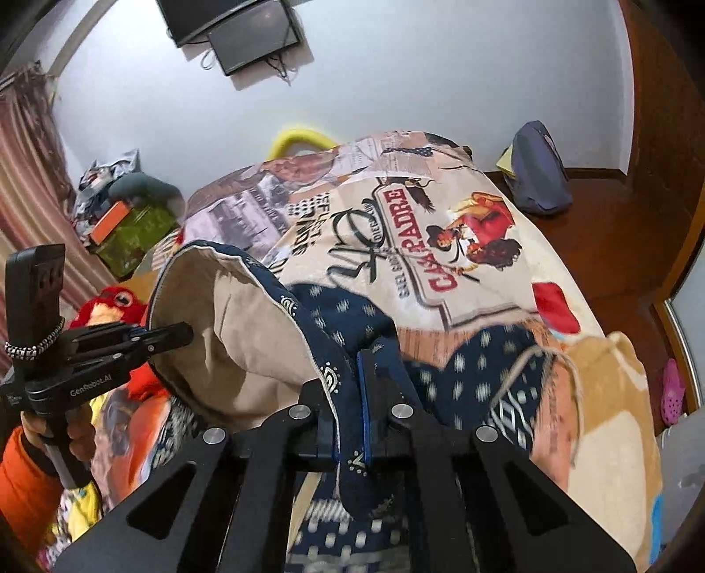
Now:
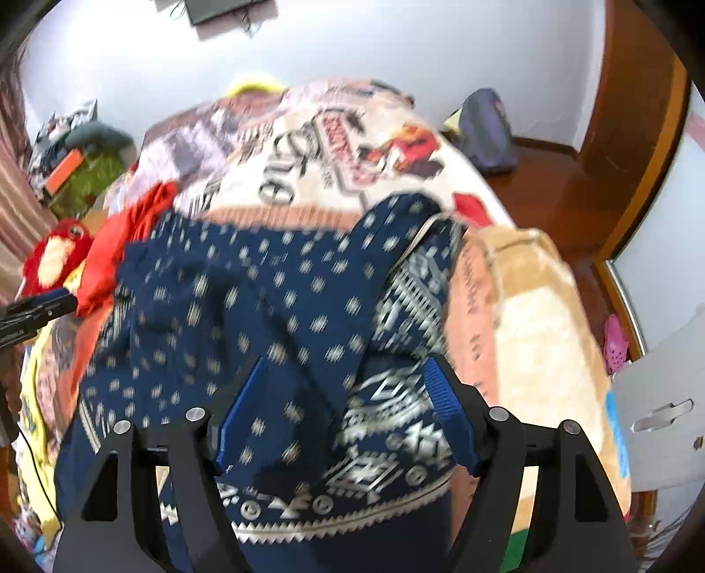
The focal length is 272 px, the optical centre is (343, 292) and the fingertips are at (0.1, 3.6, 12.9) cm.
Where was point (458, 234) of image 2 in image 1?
[548, 367]
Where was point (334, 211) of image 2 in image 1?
[412, 331]
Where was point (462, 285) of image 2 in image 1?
[546, 424]
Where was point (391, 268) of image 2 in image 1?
[481, 421]
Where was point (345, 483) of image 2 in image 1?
out of view
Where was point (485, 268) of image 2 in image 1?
[569, 400]
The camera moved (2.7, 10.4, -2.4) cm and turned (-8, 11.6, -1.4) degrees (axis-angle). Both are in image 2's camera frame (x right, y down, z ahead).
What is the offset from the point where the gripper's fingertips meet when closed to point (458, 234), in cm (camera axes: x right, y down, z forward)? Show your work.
Match in image 1: (548, 367)
Lens distortion: too large to triangulate
Estimated depth ≈ 25.7 cm
Right of the camera ≈ 11.7 cm
Down from the camera ≈ -6.0 cm
From the fingertips = (right, down, depth) - fingertips = (11.7, -6.0, 25.7) - (0.1, 3.6, 12.9) = (11.6, -9.6, 12.8) cm
Between the fingers? no
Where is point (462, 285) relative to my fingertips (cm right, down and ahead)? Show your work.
Match in image 1: (546, 424)
Lens distortion: too large to triangulate
Estimated depth ≈ 25.1 cm
Right of the camera ≈ 11.8 cm
Down from the camera ≈ -0.7 cm
From the fingertips = (right, down, depth) - fingertips = (11.8, -0.7, 25.1) - (0.1, 3.6, 12.9) = (11.7, -4.3, 12.2) cm
Between the fingers? no
